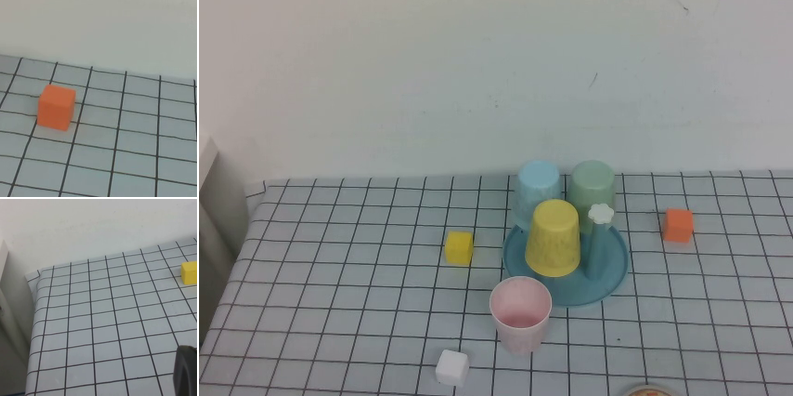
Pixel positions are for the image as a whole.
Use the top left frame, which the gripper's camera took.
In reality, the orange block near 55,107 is 41 mm wide.
